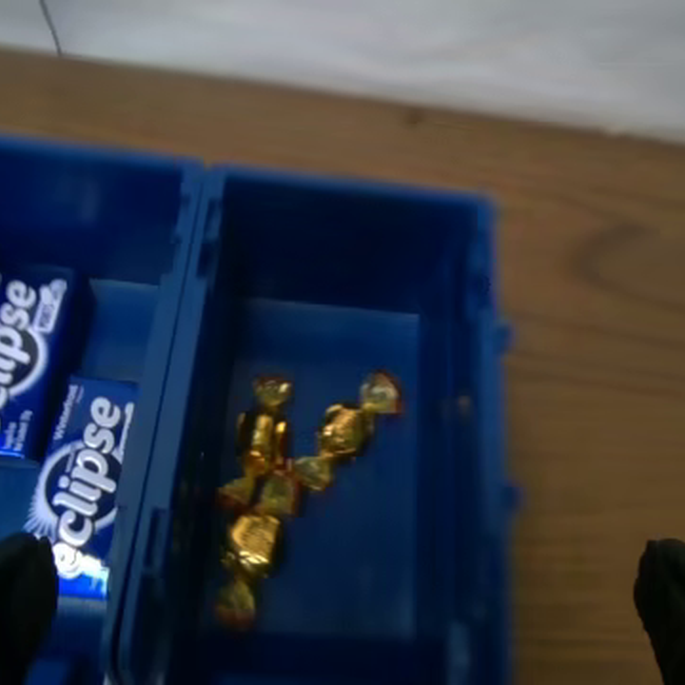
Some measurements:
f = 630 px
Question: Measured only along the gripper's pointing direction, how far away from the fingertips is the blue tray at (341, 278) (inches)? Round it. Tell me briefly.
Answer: Roughly 7 inches.

